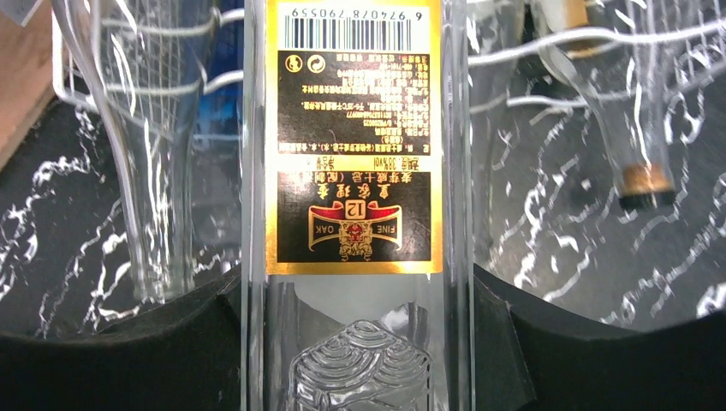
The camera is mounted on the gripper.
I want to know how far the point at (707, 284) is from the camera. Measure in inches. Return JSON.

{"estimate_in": 10.8}

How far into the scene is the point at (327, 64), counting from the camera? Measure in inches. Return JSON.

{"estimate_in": 3.7}

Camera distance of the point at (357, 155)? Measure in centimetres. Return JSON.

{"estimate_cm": 9.3}

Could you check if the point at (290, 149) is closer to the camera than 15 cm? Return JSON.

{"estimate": true}

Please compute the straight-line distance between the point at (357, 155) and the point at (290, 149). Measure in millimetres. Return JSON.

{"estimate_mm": 17}

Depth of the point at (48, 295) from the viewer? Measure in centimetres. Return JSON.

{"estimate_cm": 35.7}

